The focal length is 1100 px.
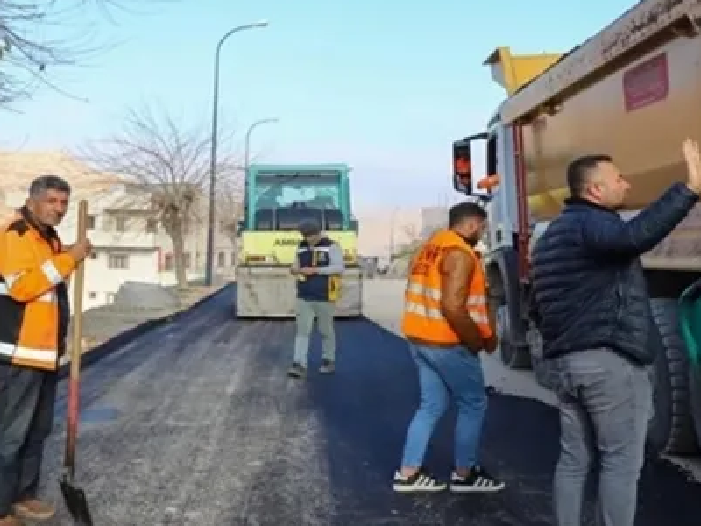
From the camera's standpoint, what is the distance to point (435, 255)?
617cm

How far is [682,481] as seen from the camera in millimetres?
6052

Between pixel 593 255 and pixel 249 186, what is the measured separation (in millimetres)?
15590

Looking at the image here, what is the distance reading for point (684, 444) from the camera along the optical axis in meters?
6.61

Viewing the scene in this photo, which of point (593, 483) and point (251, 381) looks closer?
point (593, 483)

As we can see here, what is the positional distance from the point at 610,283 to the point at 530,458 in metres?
2.86

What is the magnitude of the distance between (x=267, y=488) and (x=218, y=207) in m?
44.0

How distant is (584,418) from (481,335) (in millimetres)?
1623

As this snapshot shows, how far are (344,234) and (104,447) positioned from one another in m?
12.4

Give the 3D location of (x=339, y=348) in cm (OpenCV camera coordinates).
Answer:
(-16, 107, 1412)

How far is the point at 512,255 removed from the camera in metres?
10.3

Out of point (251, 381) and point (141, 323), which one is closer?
point (251, 381)

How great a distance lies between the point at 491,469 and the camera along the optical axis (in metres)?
6.60

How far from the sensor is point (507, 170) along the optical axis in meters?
10.5

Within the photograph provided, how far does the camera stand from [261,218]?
1932cm

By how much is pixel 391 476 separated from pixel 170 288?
23602 mm

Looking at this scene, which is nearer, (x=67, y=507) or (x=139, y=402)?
(x=67, y=507)

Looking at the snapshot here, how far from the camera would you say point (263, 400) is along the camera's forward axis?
9.31 meters

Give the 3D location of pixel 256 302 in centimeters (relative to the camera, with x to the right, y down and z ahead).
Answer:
(-159, 66, 1851)

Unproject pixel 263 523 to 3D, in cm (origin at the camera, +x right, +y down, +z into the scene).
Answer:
(-42, 122, 525)

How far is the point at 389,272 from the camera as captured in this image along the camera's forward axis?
51.9 metres

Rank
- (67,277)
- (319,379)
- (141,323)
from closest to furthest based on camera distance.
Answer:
(67,277)
(319,379)
(141,323)

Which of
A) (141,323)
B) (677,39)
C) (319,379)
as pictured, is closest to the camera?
(677,39)
